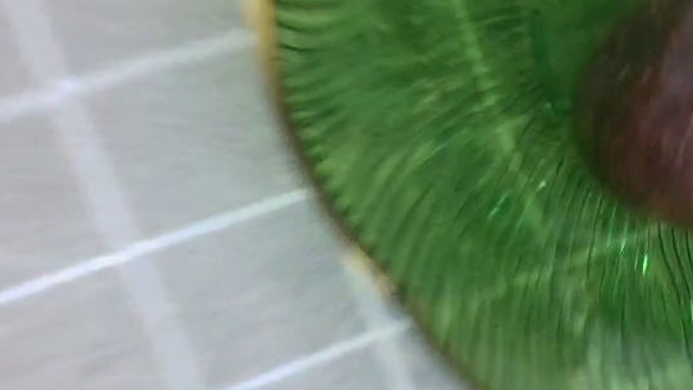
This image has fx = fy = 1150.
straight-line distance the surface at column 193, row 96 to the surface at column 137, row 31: 2 cm.
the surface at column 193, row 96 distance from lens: 29 cm.
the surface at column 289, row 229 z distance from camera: 29 cm.
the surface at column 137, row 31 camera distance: 29 cm.
